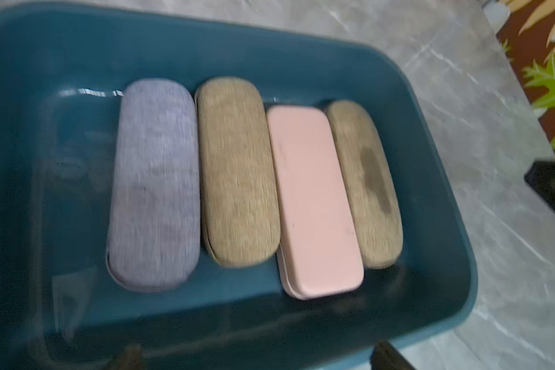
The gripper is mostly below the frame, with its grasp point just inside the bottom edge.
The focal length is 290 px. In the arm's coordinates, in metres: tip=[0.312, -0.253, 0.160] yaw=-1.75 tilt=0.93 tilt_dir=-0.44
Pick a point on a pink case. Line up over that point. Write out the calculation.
Pink case: pixel (321, 263)
Spot straight below the gripper: (193, 343)
Gap right in the picture ~ 0.095 m
Gap up in the picture ~ 0.056 m
Picture right, in the arm's axes = (cos(yaw), sin(yaw)) = (cos(-1.75), sin(-1.75)) = (-0.178, -0.984)
Picture up, in the arm's axes = (-sin(yaw), cos(yaw)) = (0.984, -0.178)
Move = gap right * picture right + gap up * picture up = 0.095 * (-0.178, -0.984) + 0.056 * (0.984, -0.178) = (0.038, -0.103) m
Goal = tip + move = (0.312, -0.253) + (0.038, -0.103) = (0.350, -0.356) m
Length of the move = sqrt(0.038**2 + (-0.103)**2) = 0.110 m
Lined up to begin with (within 0.02 m)? 0.110 >= 0.02, so no
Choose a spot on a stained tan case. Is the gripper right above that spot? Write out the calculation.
Stained tan case: pixel (367, 177)
Spot straight below the gripper: (193, 343)
Gap right in the picture ~ 0.149 m
Gap up in the picture ~ 0.134 m
Picture right, in the arm's axes = (cos(yaw), sin(yaw)) = (cos(-1.75), sin(-1.75)) = (-0.178, -0.984)
Picture up, in the arm's axes = (-sin(yaw), cos(yaw)) = (0.984, -0.178)
Move = gap right * picture right + gap up * picture up = 0.149 * (-0.178, -0.984) + 0.134 * (0.984, -0.178) = (0.105, -0.170) m
Goal = tip + move = (0.312, -0.253) + (0.105, -0.170) = (0.417, -0.423) m
Length of the move = sqrt(0.105**2 + (-0.170)**2) = 0.200 m
Lined up (within 0.02 m)? 0.200 >= 0.02, so no
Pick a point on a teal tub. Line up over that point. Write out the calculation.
Teal tub: pixel (28, 317)
Spot straight below the gripper: (193, 343)
Gap right in the picture ~ -0.107 m
Gap up in the picture ~ 0.015 m
Picture right, in the arm's axes = (cos(yaw), sin(yaw)) = (cos(-1.75), sin(-1.75)) = (-0.178, -0.984)
Picture up, in the arm's axes = (-sin(yaw), cos(yaw)) = (0.984, -0.178)
Move = gap right * picture right + gap up * picture up = -0.107 * (-0.178, -0.984) + 0.015 * (0.984, -0.178) = (0.034, 0.103) m
Goal = tip + move = (0.312, -0.253) + (0.034, 0.103) = (0.346, -0.150) m
Length of the move = sqrt(0.034**2 + 0.103**2) = 0.108 m
Lined up to begin with (within 0.02 m)? 0.108 >= 0.02, so no
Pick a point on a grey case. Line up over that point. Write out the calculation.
Grey case: pixel (155, 199)
Spot straight below the gripper: (193, 343)
Gap right in the picture ~ -0.039 m
Gap up in the picture ~ 0.087 m
Picture right, in the arm's axes = (cos(yaw), sin(yaw)) = (cos(-1.75), sin(-1.75)) = (-0.178, -0.984)
Picture up, in the arm's axes = (-sin(yaw), cos(yaw)) = (0.984, -0.178)
Move = gap right * picture right + gap up * picture up = -0.039 * (-0.178, -0.984) + 0.087 * (0.984, -0.178) = (0.093, 0.023) m
Goal = tip + move = (0.312, -0.253) + (0.093, 0.023) = (0.405, -0.230) m
Length of the move = sqrt(0.093**2 + 0.023**2) = 0.096 m
Lined up to begin with (within 0.02 m)? 0.096 >= 0.02, so no
